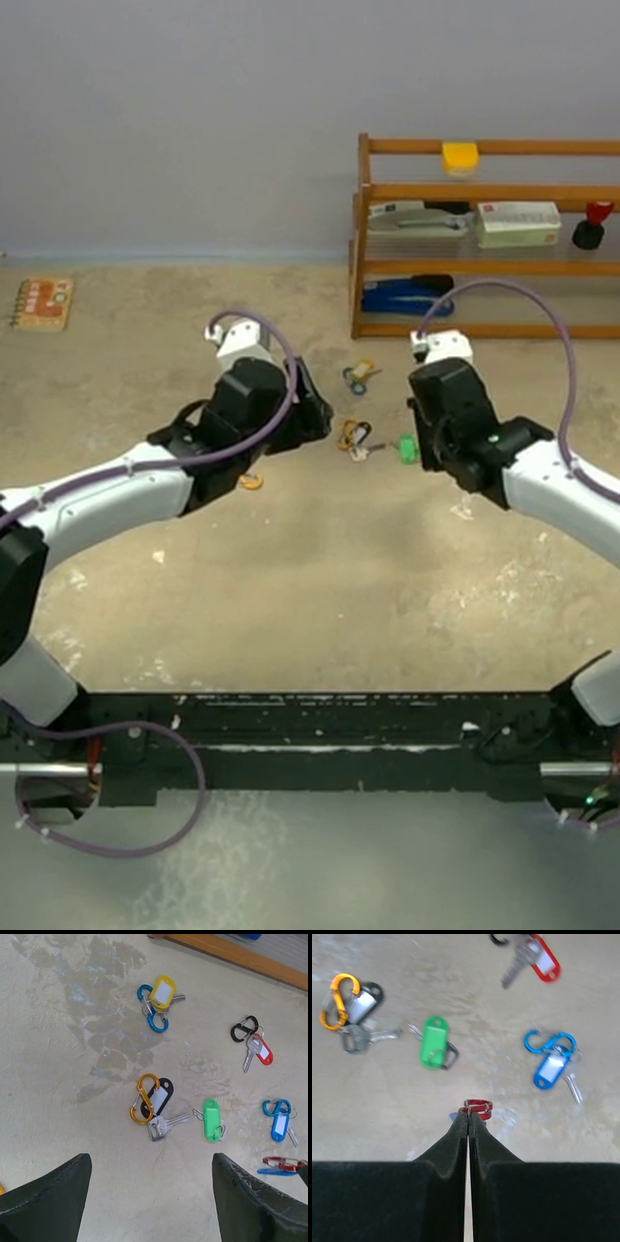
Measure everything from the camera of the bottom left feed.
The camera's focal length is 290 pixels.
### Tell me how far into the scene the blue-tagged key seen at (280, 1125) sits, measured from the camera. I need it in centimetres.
38.1 centimetres

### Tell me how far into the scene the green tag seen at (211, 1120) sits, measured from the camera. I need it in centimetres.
32.3 centimetres

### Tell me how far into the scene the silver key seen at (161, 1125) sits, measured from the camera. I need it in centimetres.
29.3 centimetres

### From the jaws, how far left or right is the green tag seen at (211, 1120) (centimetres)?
6.0 centimetres to the right

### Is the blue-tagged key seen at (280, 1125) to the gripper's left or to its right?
right

